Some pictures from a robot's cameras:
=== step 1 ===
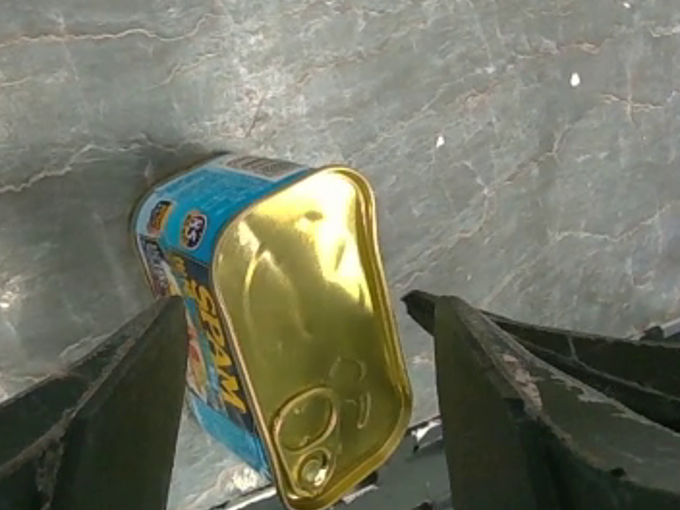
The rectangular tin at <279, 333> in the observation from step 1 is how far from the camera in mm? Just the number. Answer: 203
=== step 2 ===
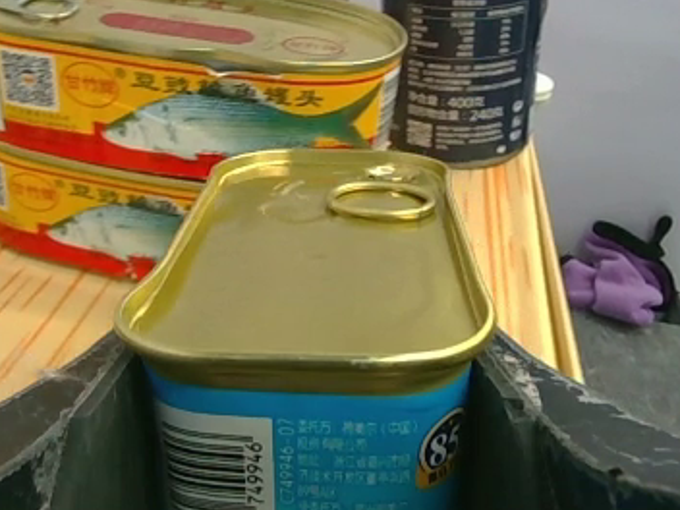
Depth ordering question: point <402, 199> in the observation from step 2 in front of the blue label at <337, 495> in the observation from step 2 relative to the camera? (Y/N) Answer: N.
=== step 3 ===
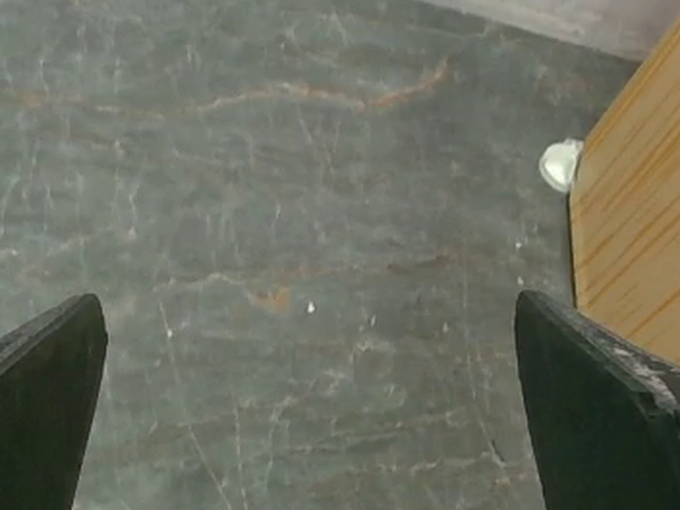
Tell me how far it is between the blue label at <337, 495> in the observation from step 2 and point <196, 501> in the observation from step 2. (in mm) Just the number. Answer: 20
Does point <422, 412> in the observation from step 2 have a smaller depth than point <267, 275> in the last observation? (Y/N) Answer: Y.
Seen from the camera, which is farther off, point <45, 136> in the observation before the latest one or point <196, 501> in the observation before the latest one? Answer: point <45, 136> in the observation before the latest one
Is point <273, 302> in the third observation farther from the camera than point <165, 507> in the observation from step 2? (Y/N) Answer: Y.
